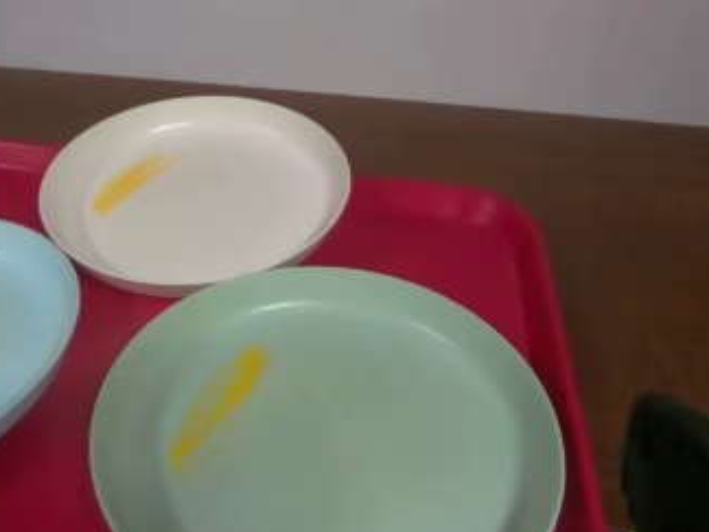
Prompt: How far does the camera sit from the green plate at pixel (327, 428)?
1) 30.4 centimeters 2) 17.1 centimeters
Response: 1)

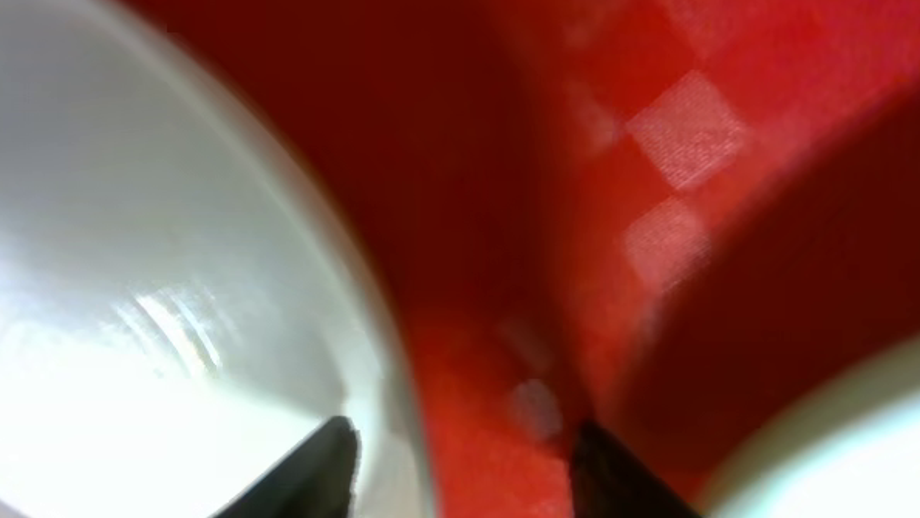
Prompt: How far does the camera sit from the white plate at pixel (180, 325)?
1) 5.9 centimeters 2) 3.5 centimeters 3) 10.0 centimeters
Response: 3)

